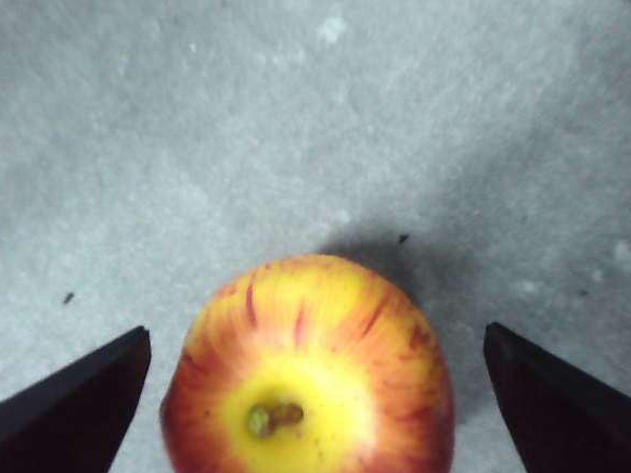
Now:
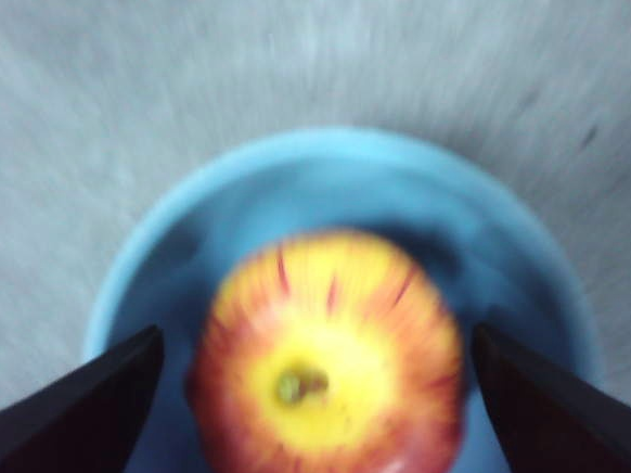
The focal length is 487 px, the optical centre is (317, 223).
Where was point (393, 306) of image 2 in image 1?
moved
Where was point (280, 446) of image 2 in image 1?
moved
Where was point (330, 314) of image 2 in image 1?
moved
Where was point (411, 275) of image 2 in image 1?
moved
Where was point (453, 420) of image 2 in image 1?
moved
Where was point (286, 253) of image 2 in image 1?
moved
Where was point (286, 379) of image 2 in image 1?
moved
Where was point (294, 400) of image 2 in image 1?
moved
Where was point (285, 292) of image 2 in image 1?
moved
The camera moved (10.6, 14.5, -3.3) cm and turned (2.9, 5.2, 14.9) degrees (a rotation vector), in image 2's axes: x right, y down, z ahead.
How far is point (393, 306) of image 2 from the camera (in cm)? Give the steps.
Same point in image 1: it moved, so can't triangulate
Depth by eye ≈ 10.5 cm
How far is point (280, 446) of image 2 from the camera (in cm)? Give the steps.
Same point in image 1: it moved, so can't triangulate
Depth by eye ≈ 10.4 cm
